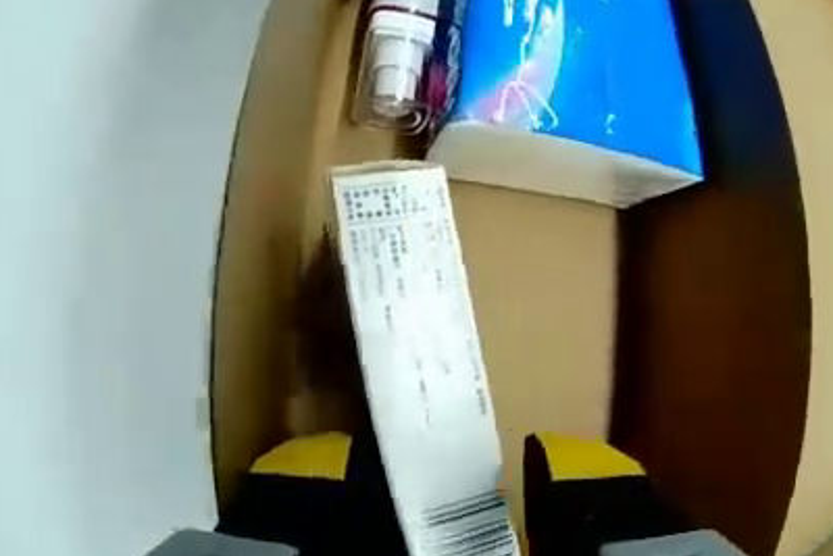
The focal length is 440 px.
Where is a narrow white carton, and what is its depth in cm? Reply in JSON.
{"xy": [407, 288], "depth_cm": 9.6}
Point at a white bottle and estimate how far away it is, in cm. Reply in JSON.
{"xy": [402, 17], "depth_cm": 15.0}
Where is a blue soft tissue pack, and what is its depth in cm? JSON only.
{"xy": [565, 73], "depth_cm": 12.8}
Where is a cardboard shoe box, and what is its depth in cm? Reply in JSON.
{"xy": [759, 325], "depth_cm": 11.4}
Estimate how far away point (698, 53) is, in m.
0.145
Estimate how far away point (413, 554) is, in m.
0.081
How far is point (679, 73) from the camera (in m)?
0.143
